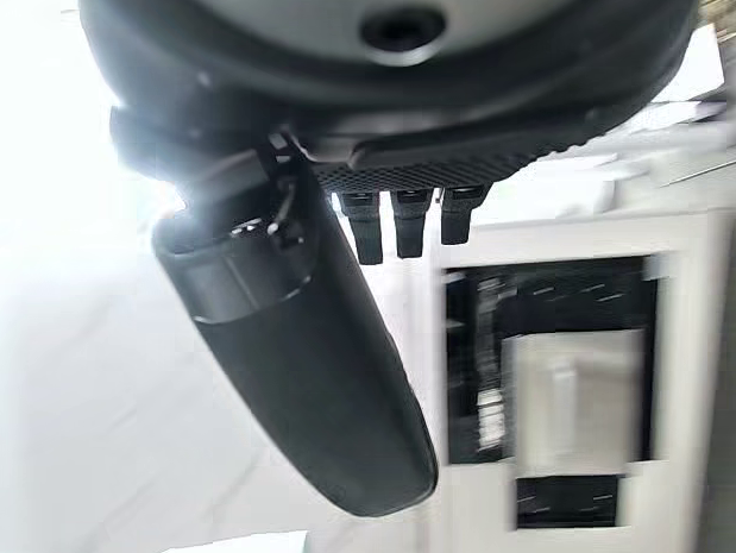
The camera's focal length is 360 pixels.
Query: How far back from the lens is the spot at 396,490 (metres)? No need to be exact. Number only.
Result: 0.10
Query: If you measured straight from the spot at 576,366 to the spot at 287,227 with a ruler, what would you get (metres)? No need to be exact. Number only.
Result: 0.79
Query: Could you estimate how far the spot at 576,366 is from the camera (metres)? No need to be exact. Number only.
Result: 0.70
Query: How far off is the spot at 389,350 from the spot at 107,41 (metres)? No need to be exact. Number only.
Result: 0.07
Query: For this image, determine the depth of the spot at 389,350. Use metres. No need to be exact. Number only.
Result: 0.08
